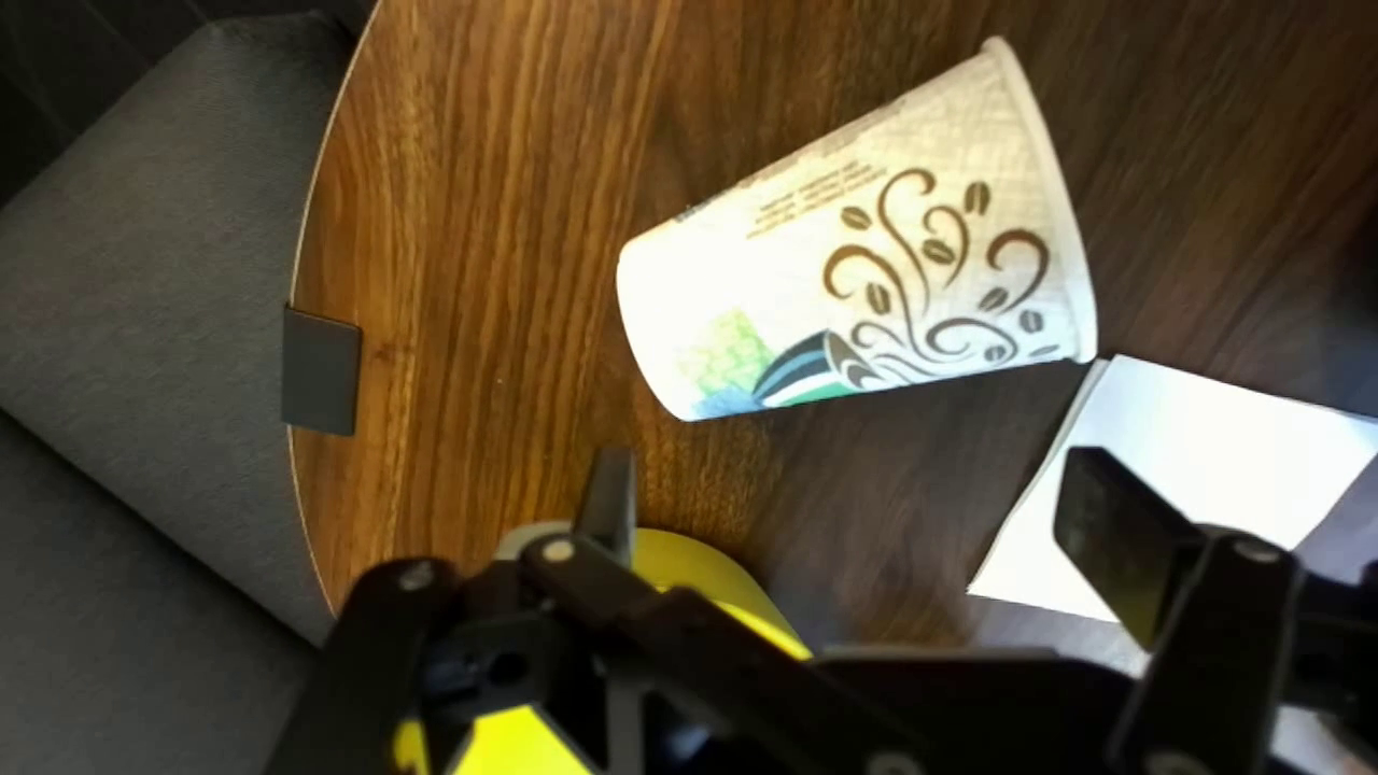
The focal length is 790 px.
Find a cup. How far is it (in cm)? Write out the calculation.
Pixel: (861, 257)
Edges: (625, 329), (1067, 192)
Apparent size = sqrt((1067 - 625)^2 + (329 - 192)^2) = 463 px
Actual size ≈ 11.4 cm
Depth = focal length * actual size / apparent size = 790 * 11.4 / 463 = 19.5 cm
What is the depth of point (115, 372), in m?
1.123
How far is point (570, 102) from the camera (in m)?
0.246
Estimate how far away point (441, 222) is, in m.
0.268
